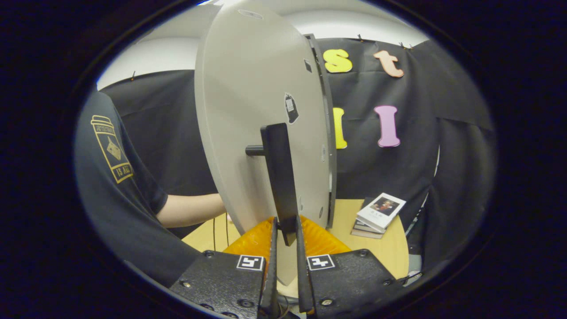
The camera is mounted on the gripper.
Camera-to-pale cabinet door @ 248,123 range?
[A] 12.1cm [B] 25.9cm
[A] 12.1cm
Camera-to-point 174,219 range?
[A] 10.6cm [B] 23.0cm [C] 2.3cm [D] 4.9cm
[B] 23.0cm
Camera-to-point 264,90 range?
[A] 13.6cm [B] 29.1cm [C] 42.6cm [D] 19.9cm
[A] 13.6cm
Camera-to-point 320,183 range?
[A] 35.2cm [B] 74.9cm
[A] 35.2cm
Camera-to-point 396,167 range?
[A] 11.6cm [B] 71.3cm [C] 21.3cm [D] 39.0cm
[B] 71.3cm
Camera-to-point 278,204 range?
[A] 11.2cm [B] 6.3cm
[A] 11.2cm
